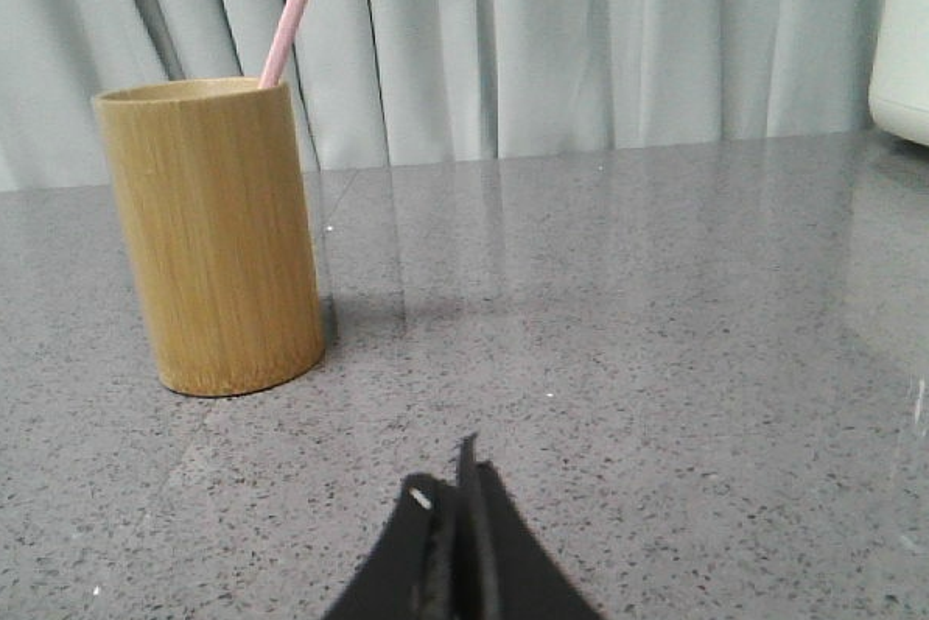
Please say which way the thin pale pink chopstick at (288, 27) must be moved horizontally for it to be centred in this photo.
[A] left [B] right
[B] right
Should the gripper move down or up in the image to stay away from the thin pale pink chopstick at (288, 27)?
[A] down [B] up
[A] down
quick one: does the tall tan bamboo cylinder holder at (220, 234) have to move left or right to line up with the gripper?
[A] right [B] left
[A] right
